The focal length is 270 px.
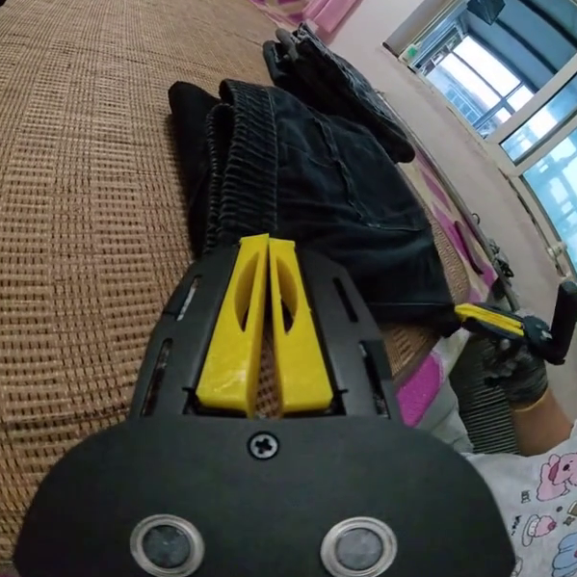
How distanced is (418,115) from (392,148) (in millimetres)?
954

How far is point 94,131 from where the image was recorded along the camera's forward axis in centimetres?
14.2

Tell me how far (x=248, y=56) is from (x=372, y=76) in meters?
1.265

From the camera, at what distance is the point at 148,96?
187 millimetres

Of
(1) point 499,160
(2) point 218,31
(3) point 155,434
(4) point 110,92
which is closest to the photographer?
(3) point 155,434

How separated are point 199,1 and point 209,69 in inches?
21.27

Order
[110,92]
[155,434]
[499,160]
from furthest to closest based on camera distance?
[499,160]
[110,92]
[155,434]

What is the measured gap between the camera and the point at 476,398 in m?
1.135

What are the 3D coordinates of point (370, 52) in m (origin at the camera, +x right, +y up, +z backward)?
(0.517, 1.356, -1.157)

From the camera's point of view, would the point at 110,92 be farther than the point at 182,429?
Yes

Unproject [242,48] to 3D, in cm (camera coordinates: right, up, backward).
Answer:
(-8.8, 46.3, -38.7)

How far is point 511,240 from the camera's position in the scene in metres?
1.013

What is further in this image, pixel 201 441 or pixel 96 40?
pixel 96 40

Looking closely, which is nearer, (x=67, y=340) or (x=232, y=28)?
(x=67, y=340)

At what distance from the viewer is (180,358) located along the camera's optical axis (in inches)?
2.89

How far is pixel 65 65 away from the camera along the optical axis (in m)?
0.133

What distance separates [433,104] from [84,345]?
1574 millimetres

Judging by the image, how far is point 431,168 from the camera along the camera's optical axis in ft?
3.474

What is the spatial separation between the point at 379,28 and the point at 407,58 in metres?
0.281

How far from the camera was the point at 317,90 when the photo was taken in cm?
39.5

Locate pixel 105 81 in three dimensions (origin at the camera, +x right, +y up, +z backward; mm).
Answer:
(-166, 178, -160)

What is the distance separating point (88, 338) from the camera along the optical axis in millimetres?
109

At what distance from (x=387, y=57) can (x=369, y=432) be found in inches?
69.65
